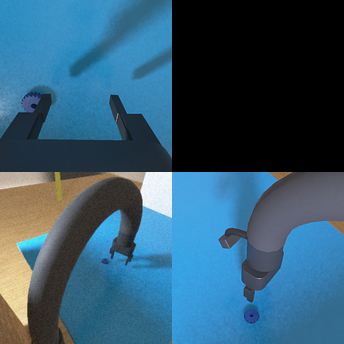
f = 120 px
Question: 200mm — is the gear at x=30, y=101 closer than that to the camera? Return a boolean.
Answer: true

Question: distance from camera to the spot at pixel x=59, y=20?
Answer: 106mm

Question: does the camera sit more than 90mm from the spot at pixel x=168, y=92
Return a boolean.
Answer: true

Question: Checking: how far is the spot at pixel x=52, y=130 from my camera right now?
Answer: 181mm

Question: What's farther from the viewpoint: the spot at pixel x=29, y=35 or the spot at pixel x=107, y=135?
Answer: the spot at pixel x=107, y=135

Question: What is the depth value of the spot at pixel x=71, y=116?
Answer: 166mm

Question: Give the 3D distance separating the spot at pixel x=71, y=116 and the gear at x=30, y=101.
Answer: 60mm

Question: The spot at pixel x=161, y=135 — depth?
Answer: 190mm

